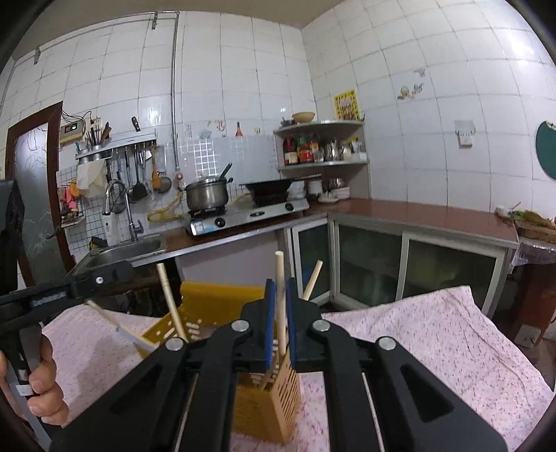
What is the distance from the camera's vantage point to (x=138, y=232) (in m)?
1.110

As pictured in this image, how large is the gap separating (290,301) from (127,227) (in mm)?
1473

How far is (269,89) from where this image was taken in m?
1.591

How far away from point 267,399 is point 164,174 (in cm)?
142.2

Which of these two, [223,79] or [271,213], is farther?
[223,79]

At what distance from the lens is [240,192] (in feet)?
5.242

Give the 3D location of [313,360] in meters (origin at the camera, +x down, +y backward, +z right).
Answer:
(0.048, -0.067, 0.013)

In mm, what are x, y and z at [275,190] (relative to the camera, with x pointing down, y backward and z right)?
(-236, -1306, -22)

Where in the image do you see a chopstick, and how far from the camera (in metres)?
(279, 278), 0.125 metres

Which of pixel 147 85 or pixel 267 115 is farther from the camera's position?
pixel 267 115

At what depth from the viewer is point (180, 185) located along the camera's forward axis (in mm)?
1281

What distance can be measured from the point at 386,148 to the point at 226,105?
4.165ft

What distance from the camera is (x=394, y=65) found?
41.82 inches

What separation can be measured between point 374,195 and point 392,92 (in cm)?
85.7

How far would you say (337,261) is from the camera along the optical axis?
1.351m

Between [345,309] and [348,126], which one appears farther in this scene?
[348,126]

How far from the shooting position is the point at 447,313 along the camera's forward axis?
0.280 meters

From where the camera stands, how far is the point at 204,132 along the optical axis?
54.18 inches
